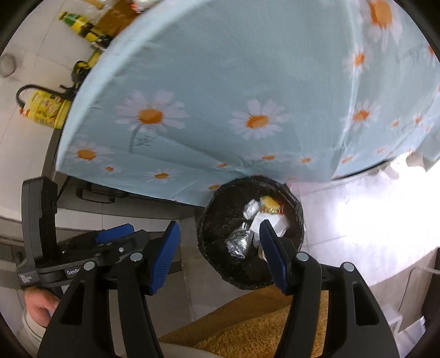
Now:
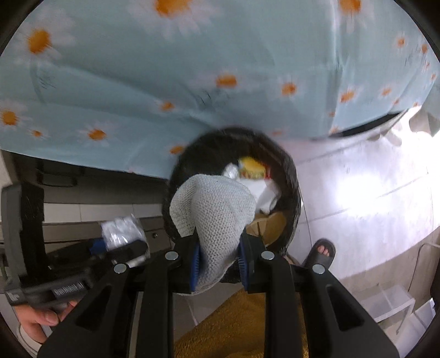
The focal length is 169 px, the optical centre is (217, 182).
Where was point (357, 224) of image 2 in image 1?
[353, 249]
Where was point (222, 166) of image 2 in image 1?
[246, 200]
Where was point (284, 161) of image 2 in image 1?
[295, 206]
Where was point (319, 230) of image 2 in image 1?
[319, 254]
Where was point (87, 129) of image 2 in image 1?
[157, 172]
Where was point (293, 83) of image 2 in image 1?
[309, 157]
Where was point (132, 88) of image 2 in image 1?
[206, 156]
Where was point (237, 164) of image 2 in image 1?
[258, 201]
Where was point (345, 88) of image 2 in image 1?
[346, 156]
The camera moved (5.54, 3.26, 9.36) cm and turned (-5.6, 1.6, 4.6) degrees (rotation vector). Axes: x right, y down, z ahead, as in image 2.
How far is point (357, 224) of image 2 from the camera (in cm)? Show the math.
Same point in image 1: (353, 249)
Lens distortion: too large to triangulate
Depth ≈ 53.8 cm
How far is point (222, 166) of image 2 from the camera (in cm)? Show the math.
Same point in image 1: (246, 200)
Lens distortion: small
With the camera's turn undone = (246, 200) rotated by (5.6, -1.6, -4.6) degrees = (242, 181)
Parallax in x = 242 − 222 = 20 px
Pixels from centre = 242 − 217 = 25 px
Depth = (focal length × move right − pixels from centre × move ahead) / parallax = (169 × 5.54 − 25 × 9.36) / 20 = (936.26 − 234) / 20 = 702.26 / 20 = 35.1 cm
